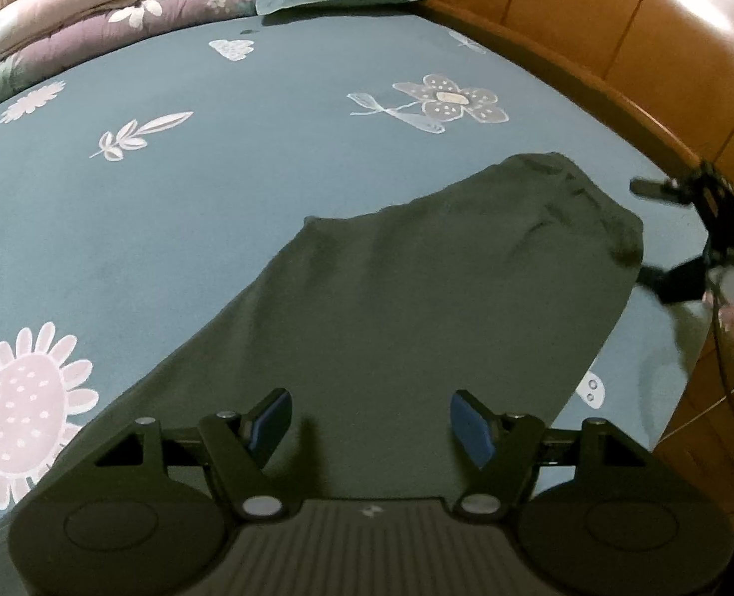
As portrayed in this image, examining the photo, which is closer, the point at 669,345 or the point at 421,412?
the point at 421,412

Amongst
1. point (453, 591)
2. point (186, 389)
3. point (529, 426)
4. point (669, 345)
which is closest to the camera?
point (453, 591)

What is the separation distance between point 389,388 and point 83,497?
0.169 metres

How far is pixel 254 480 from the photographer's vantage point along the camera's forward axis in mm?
67

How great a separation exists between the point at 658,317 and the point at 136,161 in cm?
53.7

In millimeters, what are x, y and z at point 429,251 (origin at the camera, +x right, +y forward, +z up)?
(44, 262, 33)

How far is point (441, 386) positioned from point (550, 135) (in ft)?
1.385

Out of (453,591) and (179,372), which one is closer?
(453,591)

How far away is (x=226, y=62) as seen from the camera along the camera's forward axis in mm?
444

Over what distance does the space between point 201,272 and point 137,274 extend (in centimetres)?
5.1

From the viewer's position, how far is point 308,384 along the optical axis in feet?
0.646

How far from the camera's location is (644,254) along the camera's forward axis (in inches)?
13.10

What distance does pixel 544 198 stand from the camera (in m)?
0.315

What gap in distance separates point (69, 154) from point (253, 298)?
1.085 feet

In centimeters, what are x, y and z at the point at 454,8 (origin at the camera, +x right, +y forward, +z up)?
(19.9, 65.7, 67.9)

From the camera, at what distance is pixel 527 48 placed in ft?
1.894

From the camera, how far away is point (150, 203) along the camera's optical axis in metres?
0.269

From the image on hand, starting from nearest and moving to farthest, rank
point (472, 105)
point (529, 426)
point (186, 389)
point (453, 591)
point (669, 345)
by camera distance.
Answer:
point (453, 591), point (529, 426), point (186, 389), point (669, 345), point (472, 105)

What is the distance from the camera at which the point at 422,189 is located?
1.050ft

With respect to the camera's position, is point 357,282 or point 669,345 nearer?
point 357,282

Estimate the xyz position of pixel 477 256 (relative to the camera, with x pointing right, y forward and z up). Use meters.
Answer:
(0.082, 0.269, 0.031)

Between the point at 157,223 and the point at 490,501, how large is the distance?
0.290m

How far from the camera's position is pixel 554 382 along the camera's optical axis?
0.223 meters
